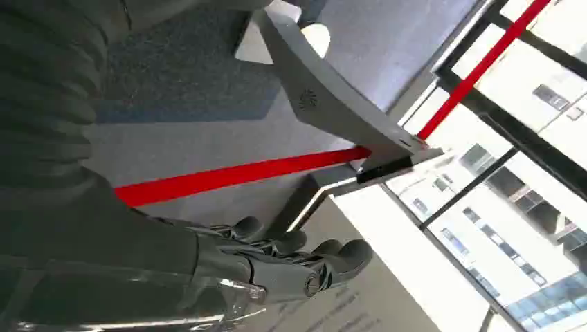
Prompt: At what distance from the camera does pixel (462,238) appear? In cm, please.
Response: roughly 310.2 centimetres

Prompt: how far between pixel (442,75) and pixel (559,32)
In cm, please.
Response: roughly 90.0 centimetres

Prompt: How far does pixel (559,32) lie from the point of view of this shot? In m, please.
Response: roughly 2.387 metres

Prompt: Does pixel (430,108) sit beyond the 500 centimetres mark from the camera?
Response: no

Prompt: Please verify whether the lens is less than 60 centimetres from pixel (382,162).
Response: no

